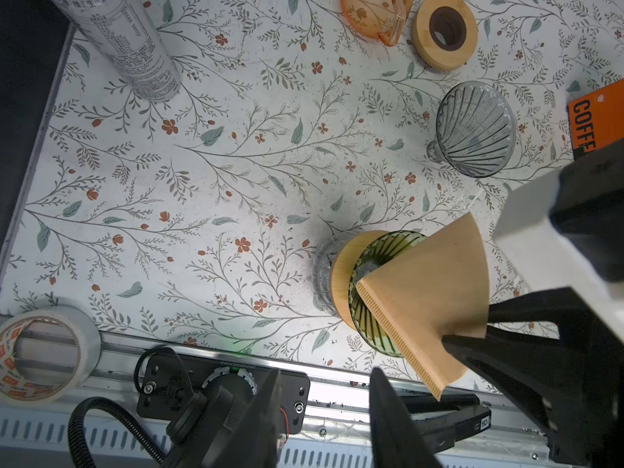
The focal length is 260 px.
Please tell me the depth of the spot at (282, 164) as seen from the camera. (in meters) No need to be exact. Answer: 0.36
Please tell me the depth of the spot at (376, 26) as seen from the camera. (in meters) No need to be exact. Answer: 0.38
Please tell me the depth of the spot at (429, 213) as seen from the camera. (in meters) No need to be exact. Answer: 0.39
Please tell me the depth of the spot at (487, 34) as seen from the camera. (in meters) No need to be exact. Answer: 0.41
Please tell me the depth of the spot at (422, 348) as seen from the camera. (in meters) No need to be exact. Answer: 0.18
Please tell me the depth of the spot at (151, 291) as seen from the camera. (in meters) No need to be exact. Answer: 0.33
